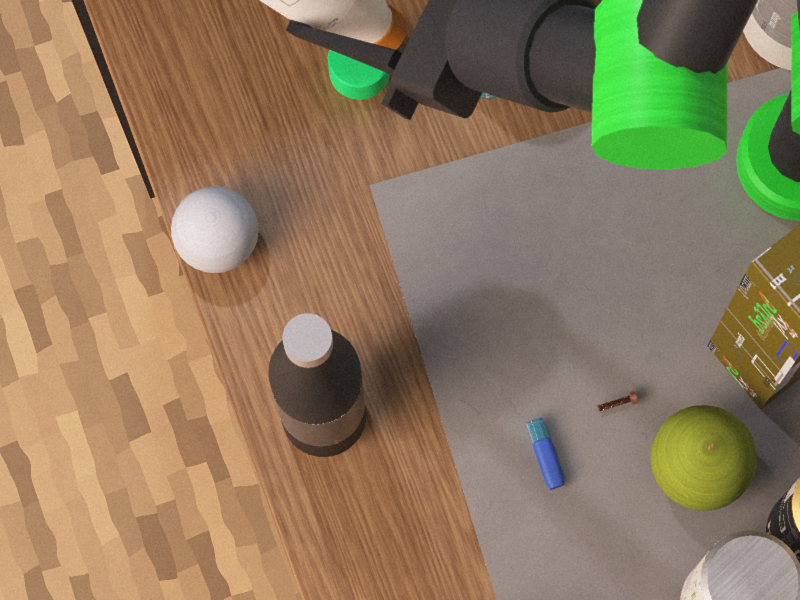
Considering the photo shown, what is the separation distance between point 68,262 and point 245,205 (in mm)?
744

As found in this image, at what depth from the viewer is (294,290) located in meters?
1.590

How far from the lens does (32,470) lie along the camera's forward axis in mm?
2210

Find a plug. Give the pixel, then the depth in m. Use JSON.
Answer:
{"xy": [546, 454], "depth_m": 1.543}

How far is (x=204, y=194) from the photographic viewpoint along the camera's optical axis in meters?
1.552

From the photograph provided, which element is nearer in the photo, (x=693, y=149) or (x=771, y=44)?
(x=693, y=149)

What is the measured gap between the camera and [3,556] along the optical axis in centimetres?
218.9

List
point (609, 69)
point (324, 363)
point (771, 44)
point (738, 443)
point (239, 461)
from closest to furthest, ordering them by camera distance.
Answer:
point (609, 69) < point (324, 363) < point (738, 443) < point (771, 44) < point (239, 461)

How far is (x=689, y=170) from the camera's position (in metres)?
1.607

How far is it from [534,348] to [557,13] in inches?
18.30

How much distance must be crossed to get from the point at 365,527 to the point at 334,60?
0.338 metres

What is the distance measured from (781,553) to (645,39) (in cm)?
45.6

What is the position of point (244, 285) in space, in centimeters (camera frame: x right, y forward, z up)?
(-11.2, 159.1, 1.0)

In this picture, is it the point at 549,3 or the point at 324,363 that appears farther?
the point at 324,363

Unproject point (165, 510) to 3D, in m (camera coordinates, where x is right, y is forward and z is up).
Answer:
(-0.233, 2.199, -0.209)

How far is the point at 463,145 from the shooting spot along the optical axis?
1.617 meters

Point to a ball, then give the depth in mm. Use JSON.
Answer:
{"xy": [214, 229], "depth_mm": 1539}

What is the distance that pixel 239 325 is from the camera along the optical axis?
1.584 meters

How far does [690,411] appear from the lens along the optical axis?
1.508 meters
